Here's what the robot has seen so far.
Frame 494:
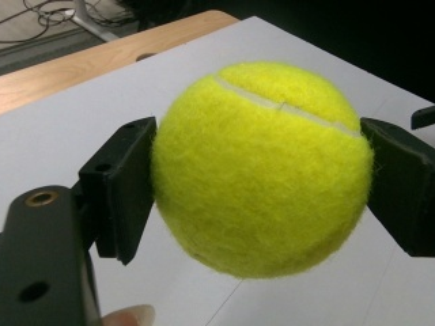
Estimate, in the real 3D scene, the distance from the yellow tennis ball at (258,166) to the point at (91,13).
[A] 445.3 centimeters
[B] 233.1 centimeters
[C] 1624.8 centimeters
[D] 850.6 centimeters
B
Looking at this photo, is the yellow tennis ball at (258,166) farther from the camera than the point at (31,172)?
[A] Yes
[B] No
B
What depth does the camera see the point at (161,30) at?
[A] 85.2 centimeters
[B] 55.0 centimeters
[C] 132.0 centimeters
B
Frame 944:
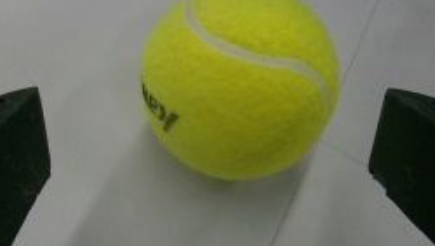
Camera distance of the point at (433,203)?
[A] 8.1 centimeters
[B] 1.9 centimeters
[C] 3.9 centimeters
A
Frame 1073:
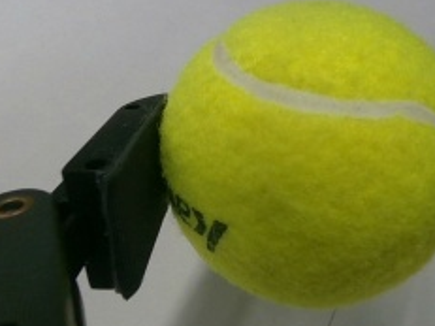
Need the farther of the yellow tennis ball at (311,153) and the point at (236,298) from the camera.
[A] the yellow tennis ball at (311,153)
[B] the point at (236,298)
B
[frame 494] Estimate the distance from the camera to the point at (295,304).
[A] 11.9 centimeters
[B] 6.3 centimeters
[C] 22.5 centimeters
C
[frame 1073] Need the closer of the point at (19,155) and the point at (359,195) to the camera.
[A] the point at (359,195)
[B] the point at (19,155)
A
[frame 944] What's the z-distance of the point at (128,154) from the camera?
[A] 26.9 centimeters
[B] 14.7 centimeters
B
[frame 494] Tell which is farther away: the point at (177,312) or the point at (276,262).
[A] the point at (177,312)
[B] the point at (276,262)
A
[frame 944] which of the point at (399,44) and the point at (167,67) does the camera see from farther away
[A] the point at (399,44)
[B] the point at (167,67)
A
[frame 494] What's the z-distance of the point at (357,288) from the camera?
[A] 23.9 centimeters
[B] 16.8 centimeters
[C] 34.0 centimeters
A
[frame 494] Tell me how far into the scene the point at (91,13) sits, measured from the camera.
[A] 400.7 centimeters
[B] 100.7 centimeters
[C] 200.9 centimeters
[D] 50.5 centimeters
C
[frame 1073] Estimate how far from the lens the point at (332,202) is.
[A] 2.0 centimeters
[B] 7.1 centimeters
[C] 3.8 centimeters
B
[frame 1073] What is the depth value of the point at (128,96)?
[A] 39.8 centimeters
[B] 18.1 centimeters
B
